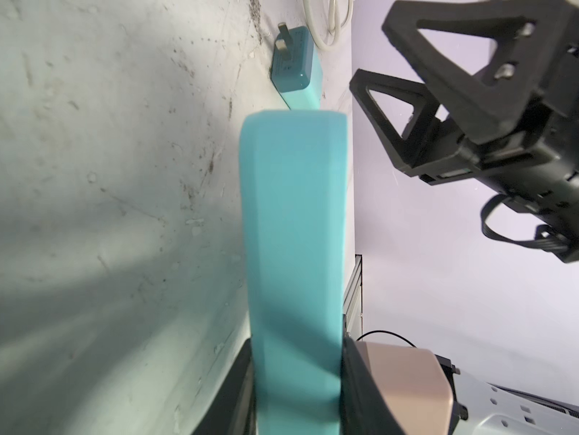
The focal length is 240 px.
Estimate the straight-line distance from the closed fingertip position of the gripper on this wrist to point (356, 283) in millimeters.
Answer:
501

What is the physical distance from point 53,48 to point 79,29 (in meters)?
0.01

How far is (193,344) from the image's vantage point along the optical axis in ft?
0.40

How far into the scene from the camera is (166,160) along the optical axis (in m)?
0.11

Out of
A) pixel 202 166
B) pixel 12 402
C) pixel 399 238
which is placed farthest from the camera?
pixel 399 238

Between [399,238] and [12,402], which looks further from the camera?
[399,238]

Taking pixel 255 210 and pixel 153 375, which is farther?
pixel 153 375

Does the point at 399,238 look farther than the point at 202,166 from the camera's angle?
Yes

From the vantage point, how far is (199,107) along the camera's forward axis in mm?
122

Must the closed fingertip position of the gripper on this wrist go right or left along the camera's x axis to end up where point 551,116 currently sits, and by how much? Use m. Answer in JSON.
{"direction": "right", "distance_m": 0.123}

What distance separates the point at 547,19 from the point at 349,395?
0.17 m

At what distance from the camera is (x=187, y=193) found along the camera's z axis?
11.7cm

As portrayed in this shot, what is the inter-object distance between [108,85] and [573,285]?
30.90 inches

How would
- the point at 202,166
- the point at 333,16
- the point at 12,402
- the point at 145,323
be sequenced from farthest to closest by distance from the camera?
the point at 333,16 > the point at 202,166 > the point at 145,323 > the point at 12,402

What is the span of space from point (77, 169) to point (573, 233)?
0.26 meters

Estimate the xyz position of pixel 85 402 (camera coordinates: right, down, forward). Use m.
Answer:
(-0.066, 0.056, 0.083)

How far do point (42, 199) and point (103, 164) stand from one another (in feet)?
0.06

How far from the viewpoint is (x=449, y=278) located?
0.56 metres

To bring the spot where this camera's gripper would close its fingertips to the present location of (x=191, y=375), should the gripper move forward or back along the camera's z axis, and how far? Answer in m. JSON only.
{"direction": "forward", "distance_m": 0.028}

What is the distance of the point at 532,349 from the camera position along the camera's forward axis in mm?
549

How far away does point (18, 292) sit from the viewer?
0.223 ft

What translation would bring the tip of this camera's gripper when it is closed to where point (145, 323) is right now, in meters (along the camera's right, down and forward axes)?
(-0.061, -0.010, 0.006)

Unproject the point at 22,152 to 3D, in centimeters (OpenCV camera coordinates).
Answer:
(-7.1, -1.6, 6.8)

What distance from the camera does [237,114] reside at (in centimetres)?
14.9

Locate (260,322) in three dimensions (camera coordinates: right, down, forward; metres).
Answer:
(-0.009, 0.030, 0.076)

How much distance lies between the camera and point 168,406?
0.366 ft

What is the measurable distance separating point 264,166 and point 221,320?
0.11 m
